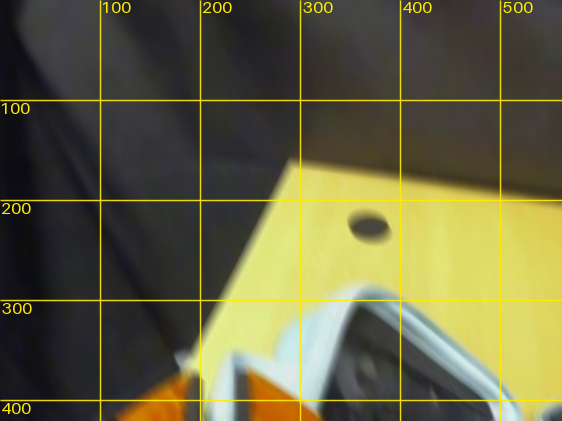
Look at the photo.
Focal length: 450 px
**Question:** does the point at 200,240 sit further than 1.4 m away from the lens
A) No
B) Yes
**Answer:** A) No

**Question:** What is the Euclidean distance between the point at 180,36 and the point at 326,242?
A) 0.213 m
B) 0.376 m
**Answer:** B) 0.376 m

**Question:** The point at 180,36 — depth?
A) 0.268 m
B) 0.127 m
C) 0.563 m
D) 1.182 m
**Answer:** C) 0.563 m

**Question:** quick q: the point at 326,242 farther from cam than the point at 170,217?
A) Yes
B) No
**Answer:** B) No

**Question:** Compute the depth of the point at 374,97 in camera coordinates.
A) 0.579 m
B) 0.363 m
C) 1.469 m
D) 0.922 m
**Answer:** A) 0.579 m

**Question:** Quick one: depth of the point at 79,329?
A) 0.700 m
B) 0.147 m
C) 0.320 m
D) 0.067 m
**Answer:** A) 0.700 m

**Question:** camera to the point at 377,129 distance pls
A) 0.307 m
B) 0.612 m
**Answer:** B) 0.612 m

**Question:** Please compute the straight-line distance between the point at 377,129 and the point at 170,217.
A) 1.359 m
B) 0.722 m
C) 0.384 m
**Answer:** C) 0.384 m

